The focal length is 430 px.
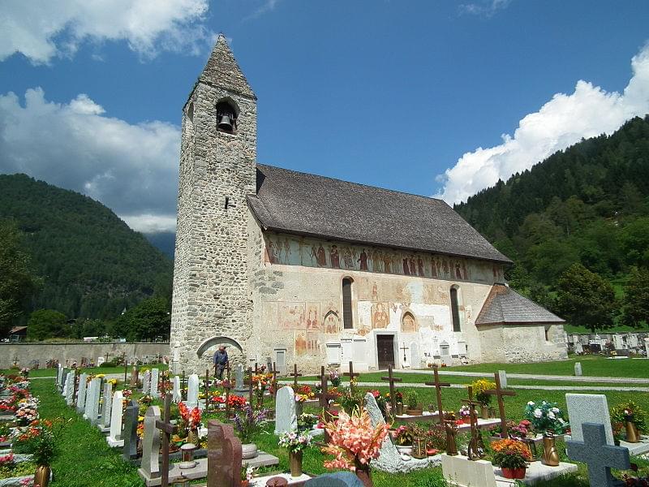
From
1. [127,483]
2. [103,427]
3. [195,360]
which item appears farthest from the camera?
[195,360]

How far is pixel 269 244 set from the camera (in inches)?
880

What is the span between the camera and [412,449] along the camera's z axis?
7734mm

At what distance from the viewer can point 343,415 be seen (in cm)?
463

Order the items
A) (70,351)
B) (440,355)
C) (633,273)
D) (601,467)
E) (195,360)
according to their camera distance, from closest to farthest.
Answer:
(601,467) → (195,360) → (440,355) → (70,351) → (633,273)

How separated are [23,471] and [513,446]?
7822 mm

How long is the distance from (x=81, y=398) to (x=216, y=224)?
11.8 meters

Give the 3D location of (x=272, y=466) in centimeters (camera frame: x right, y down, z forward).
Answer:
(-86, 374, 721)

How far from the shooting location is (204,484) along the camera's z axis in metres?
6.14

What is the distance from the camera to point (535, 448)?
7551 mm

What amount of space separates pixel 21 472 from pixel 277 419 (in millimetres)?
4643

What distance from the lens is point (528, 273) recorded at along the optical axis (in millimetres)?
78938

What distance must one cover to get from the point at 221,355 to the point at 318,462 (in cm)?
1290

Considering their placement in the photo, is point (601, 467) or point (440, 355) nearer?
point (601, 467)

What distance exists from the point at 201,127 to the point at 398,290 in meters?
15.0

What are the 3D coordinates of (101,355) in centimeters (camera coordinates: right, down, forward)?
(-1837, 927, 3544)

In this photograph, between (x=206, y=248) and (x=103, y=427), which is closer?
(x=103, y=427)

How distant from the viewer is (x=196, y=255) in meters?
22.2

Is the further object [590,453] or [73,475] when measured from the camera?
[73,475]

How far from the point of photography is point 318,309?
23.1 m

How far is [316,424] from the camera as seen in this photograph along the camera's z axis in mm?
10156

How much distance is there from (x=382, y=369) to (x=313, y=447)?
1705 cm

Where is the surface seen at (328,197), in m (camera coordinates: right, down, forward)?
(0.24, -3.05, 28.56)
